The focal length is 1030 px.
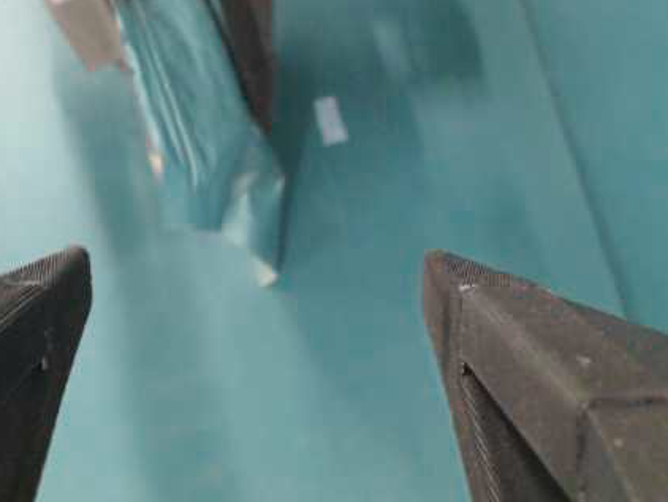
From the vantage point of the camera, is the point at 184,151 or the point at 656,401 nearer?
the point at 656,401

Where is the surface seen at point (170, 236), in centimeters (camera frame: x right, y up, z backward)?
(-6.3, 0.5, -39.2)

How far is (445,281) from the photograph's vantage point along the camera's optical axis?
0.140m

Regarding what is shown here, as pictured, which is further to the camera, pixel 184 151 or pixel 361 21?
pixel 361 21

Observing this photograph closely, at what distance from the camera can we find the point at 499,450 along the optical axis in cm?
12.7

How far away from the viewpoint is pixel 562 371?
100 millimetres

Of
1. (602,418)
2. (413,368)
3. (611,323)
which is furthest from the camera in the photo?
(413,368)

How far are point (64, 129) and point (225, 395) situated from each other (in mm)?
123

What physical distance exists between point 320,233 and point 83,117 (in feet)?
0.344

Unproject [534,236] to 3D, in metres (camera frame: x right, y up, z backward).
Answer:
(0.075, 0.005, -0.395)

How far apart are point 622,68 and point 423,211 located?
98 mm

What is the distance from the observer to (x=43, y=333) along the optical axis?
0.130m

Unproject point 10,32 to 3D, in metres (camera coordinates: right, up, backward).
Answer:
(-0.131, 0.088, -0.408)

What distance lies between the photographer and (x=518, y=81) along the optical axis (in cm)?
40.8

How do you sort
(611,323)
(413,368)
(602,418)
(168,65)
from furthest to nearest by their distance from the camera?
(413,368) → (168,65) → (611,323) → (602,418)

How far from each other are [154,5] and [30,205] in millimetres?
132

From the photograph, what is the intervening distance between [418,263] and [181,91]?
0.131 metres

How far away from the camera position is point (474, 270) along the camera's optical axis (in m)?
0.139

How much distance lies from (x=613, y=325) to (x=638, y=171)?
0.302 meters

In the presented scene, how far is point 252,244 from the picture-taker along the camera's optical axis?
0.389 m

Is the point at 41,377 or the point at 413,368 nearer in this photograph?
the point at 41,377

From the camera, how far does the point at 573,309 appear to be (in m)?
0.121

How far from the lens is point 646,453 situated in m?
0.083
